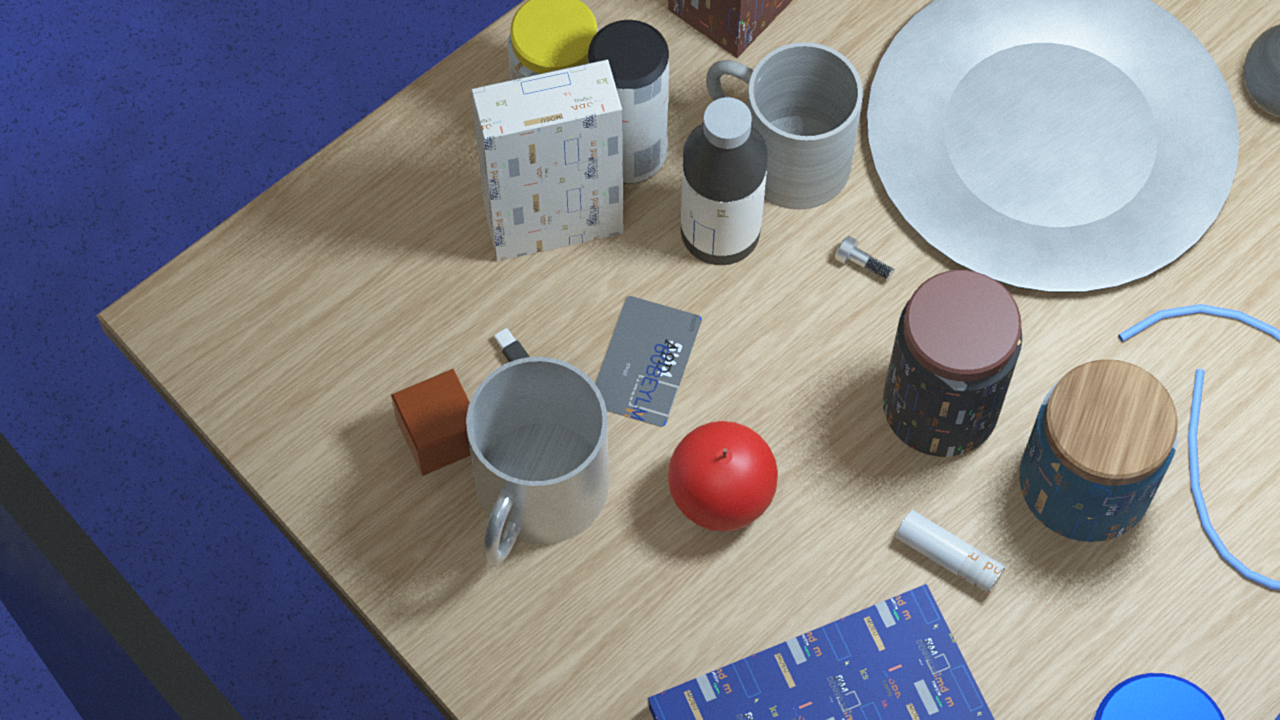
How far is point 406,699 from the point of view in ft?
7.429

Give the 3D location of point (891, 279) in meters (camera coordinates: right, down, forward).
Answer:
(0.171, -0.055, 1.705)

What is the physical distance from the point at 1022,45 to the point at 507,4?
2.981ft

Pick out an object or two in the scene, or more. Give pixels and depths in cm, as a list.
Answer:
- box (550, 159): 160.2 cm
- jar (1099, 450): 153.6 cm

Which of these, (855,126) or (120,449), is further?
(120,449)

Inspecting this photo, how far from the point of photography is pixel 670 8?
1791 mm

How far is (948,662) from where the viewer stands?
1.571 metres

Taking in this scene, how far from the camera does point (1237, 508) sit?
1635 millimetres

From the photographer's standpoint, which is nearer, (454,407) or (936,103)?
(454,407)

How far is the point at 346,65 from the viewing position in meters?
2.547

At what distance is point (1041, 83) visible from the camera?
5.794ft

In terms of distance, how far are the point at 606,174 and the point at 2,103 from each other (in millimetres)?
1094

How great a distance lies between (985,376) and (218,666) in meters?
0.985

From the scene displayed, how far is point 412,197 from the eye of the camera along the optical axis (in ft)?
5.681

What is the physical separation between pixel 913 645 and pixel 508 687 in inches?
10.12

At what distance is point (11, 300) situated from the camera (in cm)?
243.4

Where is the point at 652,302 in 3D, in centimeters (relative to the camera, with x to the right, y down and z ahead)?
(0.8, -3.9, 169.7)

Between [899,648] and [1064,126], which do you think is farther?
[1064,126]
